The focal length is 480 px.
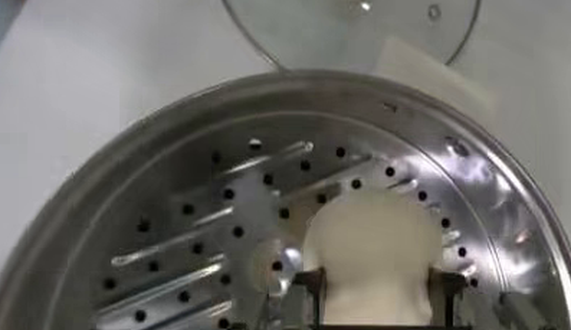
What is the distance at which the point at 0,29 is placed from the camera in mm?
909

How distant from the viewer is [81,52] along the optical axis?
439 millimetres

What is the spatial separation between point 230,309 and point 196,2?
29.7cm

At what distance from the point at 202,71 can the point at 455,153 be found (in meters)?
0.27

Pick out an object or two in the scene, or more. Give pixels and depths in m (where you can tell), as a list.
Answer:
- perforated floor (163, 291): 0.278 m
- cream bun (371, 254)

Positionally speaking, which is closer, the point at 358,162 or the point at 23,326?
the point at 23,326

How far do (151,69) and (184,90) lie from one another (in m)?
0.03

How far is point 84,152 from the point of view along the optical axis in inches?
16.92

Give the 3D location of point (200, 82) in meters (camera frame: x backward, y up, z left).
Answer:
(-0.451, 0.074, 0.075)

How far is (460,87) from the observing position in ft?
0.88

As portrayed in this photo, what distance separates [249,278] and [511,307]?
0.16 metres

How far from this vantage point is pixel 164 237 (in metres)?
0.28

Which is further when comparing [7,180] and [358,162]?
[7,180]

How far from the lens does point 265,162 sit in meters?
0.29

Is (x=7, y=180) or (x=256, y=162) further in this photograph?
(x=7, y=180)

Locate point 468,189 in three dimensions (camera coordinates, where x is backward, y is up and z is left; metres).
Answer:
(-0.279, -0.015, -0.111)

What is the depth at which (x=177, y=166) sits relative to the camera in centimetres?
27.5

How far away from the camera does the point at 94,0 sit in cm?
44.5
